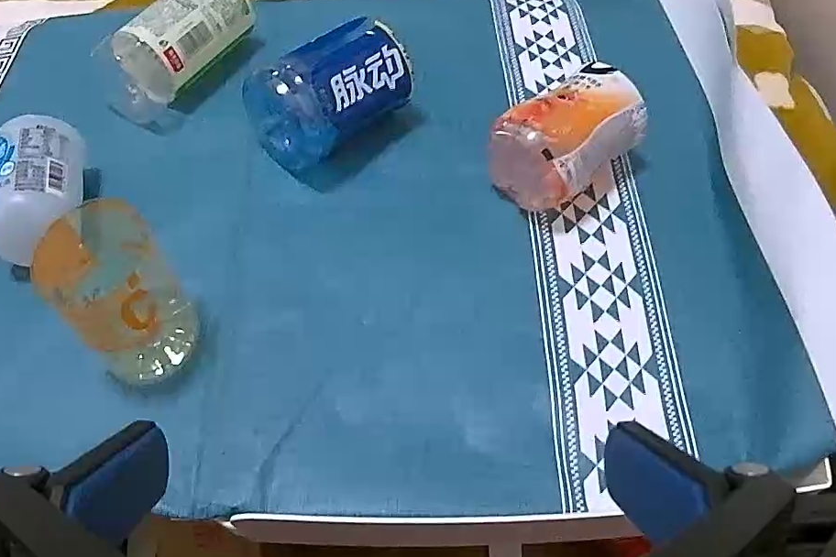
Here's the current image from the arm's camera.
Question: If the arm must stay on the far side of the blue cup at pixel (333, 96) from the pink-orange cup at pixel (569, 135), which side of the blue cup at pixel (333, 96) should it be on, right or left?
Answer: left

Question: Suppose the blue cup at pixel (333, 96) is rotated so it points at the pink-orange cup at pixel (569, 135). Does it then point left or right in the camera's view?
Answer: right

